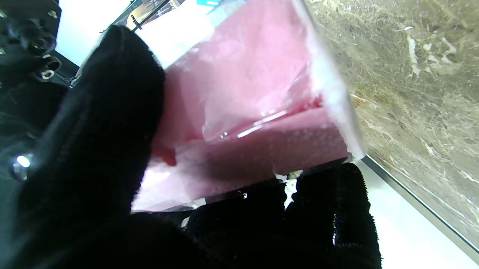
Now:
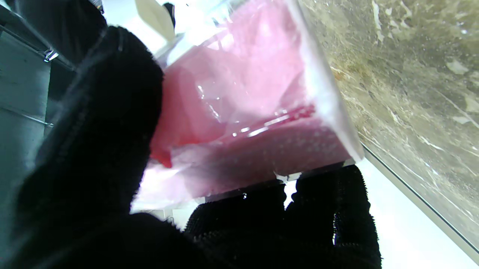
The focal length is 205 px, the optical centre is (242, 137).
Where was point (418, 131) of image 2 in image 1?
[460, 166]
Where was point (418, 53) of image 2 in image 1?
[462, 88]
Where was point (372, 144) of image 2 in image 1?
[400, 174]
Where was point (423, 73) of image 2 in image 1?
[468, 108]
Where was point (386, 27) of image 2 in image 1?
[423, 62]
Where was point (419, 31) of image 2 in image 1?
[465, 67]
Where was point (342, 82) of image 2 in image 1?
[367, 110]
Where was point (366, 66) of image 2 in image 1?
[397, 97]
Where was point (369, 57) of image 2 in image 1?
[401, 89]
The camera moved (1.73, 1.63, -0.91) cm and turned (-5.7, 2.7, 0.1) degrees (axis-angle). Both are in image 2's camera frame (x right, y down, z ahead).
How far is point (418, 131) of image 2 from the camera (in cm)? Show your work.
Match in image 1: (460, 166)
Lens distortion: too large to triangulate
Estimated depth ≈ 24.3 cm
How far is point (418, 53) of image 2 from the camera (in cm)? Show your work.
Match in image 1: (462, 88)
Lens distortion: too large to triangulate
Estimated depth ≈ 16.8 cm
